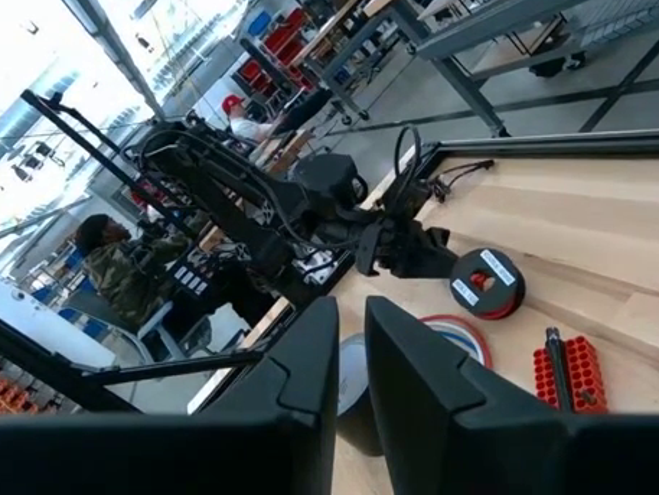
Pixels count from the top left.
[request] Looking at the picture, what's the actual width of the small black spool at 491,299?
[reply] I'd say 6.7 cm.
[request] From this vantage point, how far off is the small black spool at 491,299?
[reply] About 47.5 cm from the camera.
